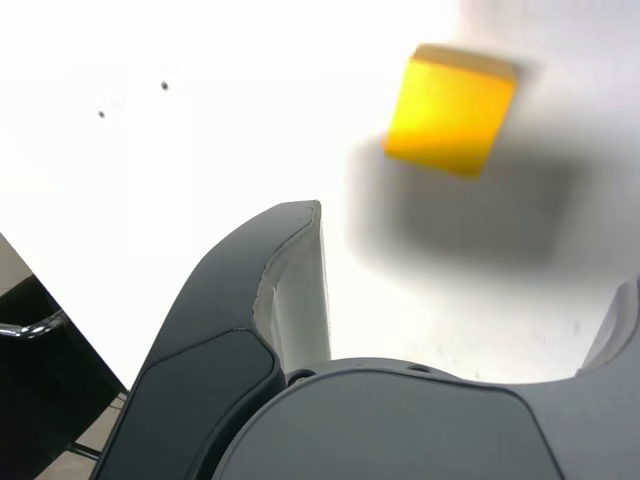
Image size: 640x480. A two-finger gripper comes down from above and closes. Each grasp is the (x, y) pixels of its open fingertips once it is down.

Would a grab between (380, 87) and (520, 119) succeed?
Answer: Yes

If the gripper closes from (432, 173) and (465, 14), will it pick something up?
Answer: Yes

